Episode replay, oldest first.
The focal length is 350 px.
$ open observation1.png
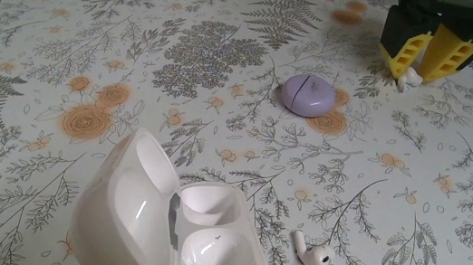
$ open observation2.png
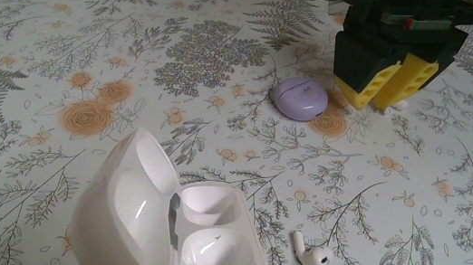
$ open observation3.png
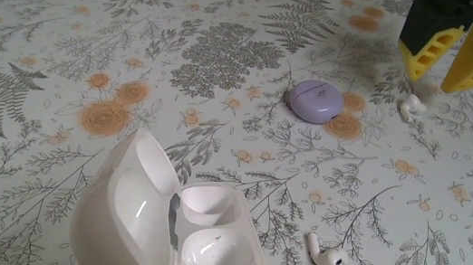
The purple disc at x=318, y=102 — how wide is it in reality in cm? roughly 4.8 cm
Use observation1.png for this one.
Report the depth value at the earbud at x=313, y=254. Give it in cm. roughly 22.8 cm
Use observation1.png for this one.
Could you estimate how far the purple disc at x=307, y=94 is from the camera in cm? roughly 32.2 cm
